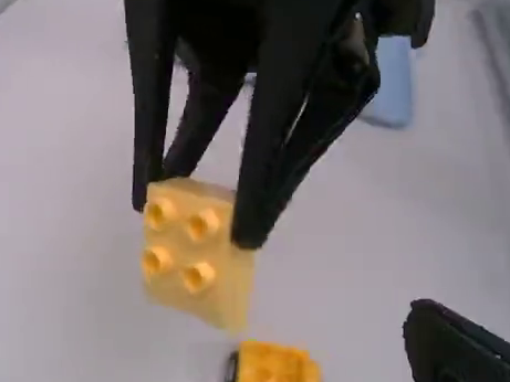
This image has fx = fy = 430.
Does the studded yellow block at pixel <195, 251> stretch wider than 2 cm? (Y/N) Y
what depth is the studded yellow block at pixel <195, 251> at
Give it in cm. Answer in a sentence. I'd say 13.1 cm.
